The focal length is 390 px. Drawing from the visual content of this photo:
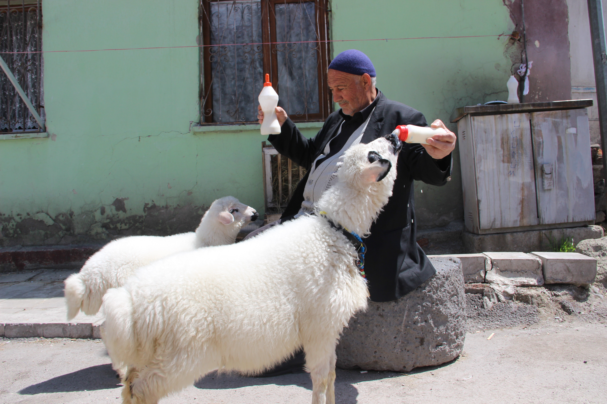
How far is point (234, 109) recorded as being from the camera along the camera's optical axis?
5965mm

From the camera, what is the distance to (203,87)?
19.0 ft

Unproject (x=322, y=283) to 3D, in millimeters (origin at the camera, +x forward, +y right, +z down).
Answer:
(2059, 99, 427)

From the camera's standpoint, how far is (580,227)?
16.4 ft

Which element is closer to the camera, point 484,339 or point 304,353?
point 304,353

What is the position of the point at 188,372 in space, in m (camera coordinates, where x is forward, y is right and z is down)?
(1.83, -0.53, 0.79)

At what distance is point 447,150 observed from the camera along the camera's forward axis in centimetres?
214

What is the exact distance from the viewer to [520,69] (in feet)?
18.2

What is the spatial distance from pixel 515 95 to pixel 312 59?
286 cm

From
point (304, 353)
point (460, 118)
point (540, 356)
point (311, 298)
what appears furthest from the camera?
point (460, 118)

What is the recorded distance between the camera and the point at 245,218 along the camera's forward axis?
12.3 ft

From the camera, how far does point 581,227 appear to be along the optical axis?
16.4 feet

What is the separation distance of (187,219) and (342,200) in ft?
13.6

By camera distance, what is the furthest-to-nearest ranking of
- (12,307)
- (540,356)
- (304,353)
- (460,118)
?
(460,118) > (12,307) > (540,356) > (304,353)

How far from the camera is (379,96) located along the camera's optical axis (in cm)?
267

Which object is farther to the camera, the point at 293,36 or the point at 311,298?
the point at 293,36

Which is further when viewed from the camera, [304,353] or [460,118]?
[460,118]

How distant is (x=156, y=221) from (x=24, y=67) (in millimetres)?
3161

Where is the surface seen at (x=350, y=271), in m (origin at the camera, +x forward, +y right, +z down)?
(2.15, 0.26, 0.38)

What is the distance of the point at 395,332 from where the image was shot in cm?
290

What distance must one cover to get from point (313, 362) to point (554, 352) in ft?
7.39

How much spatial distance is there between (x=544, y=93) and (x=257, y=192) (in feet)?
14.1

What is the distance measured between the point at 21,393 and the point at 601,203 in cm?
676
